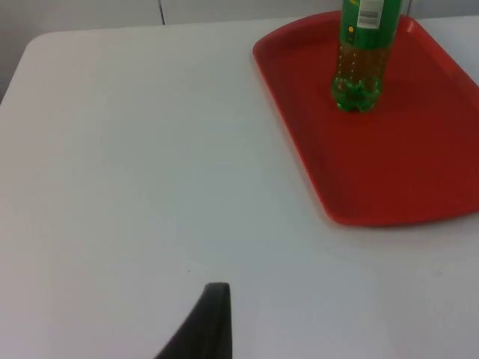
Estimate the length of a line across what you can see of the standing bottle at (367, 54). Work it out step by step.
True size ≈ 6.0 cm
Edge pixels: (338, 51), (389, 57)
Size in the image = √((389 - 338)² + (57 - 51)²) = 51 px
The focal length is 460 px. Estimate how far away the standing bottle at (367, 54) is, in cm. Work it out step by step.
Depth = focal length · true size / size in the image = 460 · 6.0 / 51 = 54.1 cm
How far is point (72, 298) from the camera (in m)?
0.433
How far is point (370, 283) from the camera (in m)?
0.431
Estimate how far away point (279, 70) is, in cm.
65.2
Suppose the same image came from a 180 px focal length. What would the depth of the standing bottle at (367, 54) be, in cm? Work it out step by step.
Depth = focal length · true size / size in the image = 180 · 6.0 / 51 = 21.2 cm
